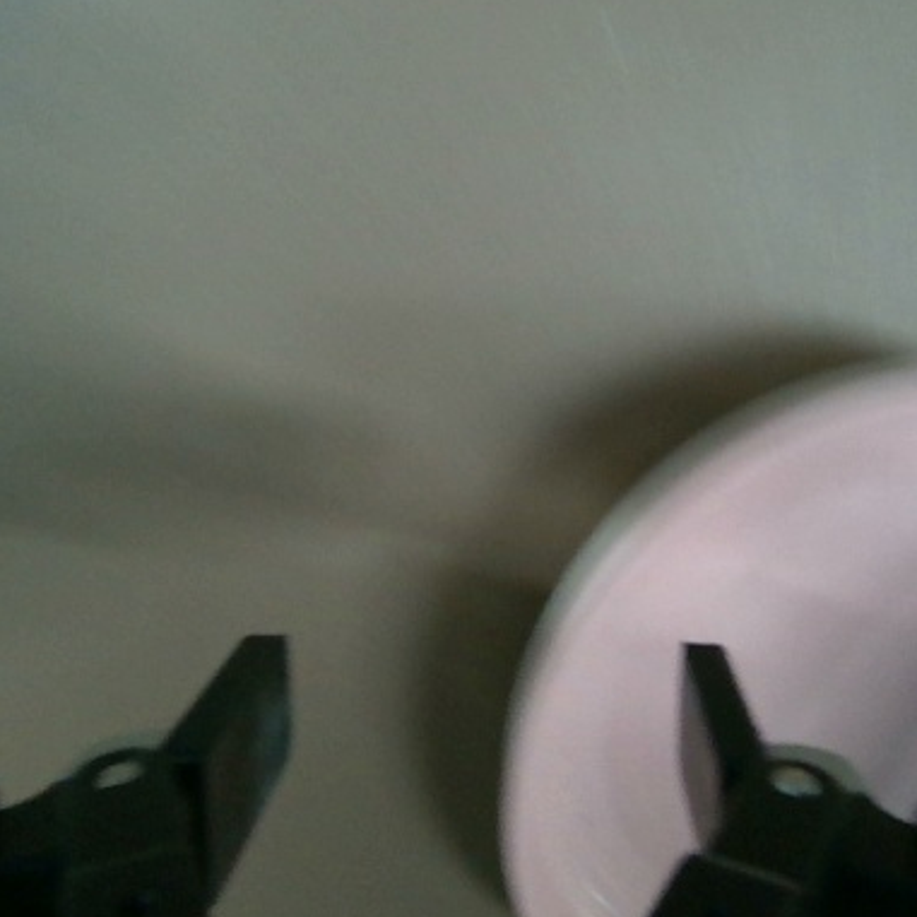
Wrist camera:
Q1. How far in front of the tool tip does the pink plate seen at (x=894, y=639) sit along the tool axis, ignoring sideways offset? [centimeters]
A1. 7 cm

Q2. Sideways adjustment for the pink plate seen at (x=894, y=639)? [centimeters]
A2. right: 10 cm

